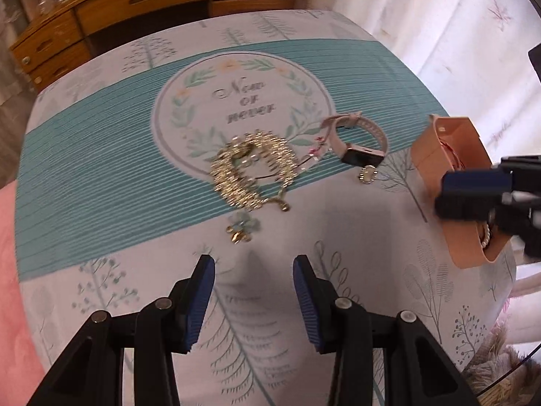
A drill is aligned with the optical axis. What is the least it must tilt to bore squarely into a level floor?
~21°
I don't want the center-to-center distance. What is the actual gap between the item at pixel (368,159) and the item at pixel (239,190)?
~4 cm
